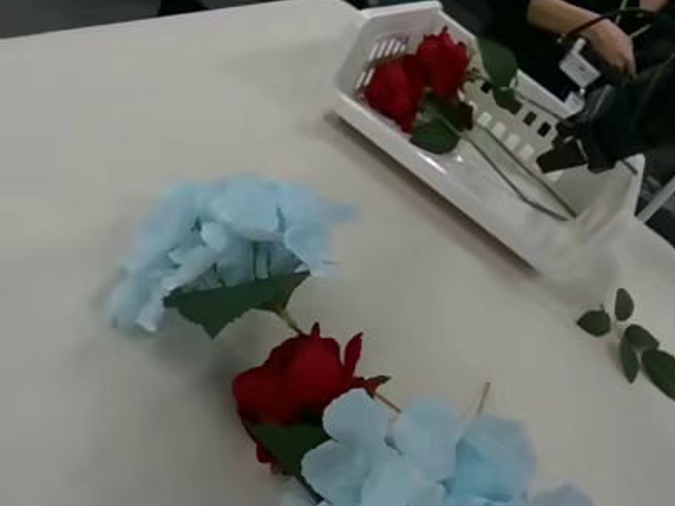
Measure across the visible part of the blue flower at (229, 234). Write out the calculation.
Physical size ≈ 12.5 cm
Endpoints: (125, 271), (326, 201)
Apparent size = √((326 - 125)² + (271 - 201)²) = 213 px
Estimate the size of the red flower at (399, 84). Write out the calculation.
Physical size ≈ 7.9 cm
Endpoints: (385, 114), (413, 57)
Apparent size = √((413 - 385)² + (114 - 57)²) = 64 px
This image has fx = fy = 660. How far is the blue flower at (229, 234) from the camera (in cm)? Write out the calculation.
Distance = focal length · physical size / apparent size = 660 · 12.5 / 213 = 38.7 cm
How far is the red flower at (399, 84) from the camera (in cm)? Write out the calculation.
Distance = focal length · physical size / apparent size = 660 · 7.9 / 64 = 81.5 cm
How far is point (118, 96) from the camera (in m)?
0.571
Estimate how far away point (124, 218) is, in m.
0.471
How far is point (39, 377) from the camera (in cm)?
35.3
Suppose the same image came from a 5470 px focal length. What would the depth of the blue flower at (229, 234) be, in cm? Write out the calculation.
Distance = focal length · physical size / apparent size = 5470 · 12.5 / 213 = 321.0 cm
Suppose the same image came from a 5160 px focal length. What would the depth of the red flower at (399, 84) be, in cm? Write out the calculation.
Distance = focal length · physical size / apparent size = 5160 · 7.9 / 64 = 636.9 cm
